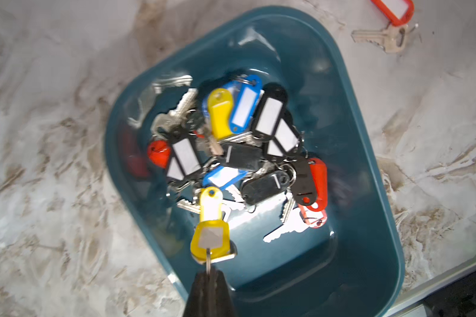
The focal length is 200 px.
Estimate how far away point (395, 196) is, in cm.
22.2
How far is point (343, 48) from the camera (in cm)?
18.8
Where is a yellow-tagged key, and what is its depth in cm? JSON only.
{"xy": [220, 99], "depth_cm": 16.8}
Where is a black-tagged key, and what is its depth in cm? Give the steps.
Location: (258, 189)
Edge pixels: (242, 196), (289, 176)
Span in the image = √((289 − 242)² + (196 − 176)²) = 51 px
Actual span ≈ 4.9 cm
Depth = focal length × actual span / span in the image = 200 × 4.9 / 51 = 19.2 cm
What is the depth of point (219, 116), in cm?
17.4
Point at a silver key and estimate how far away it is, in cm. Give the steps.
Location: (294, 224)
Edge pixels: (263, 240), (301, 218)
Span in the image = √((301 − 263)² + (240 − 218)²) = 44 px
Actual span ≈ 4.6 cm
Depth = focal length × actual span / span in the image = 200 × 4.6 / 44 = 20.9 cm
